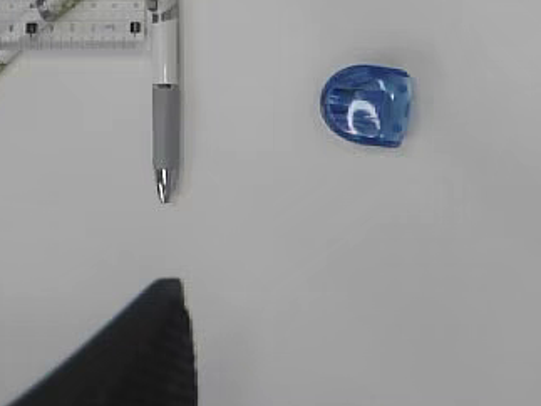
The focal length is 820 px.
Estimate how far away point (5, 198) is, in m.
0.40
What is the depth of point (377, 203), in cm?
38.7
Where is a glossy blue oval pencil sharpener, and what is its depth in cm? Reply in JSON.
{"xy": [367, 99], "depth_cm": 37.1}
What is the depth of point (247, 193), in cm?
39.2
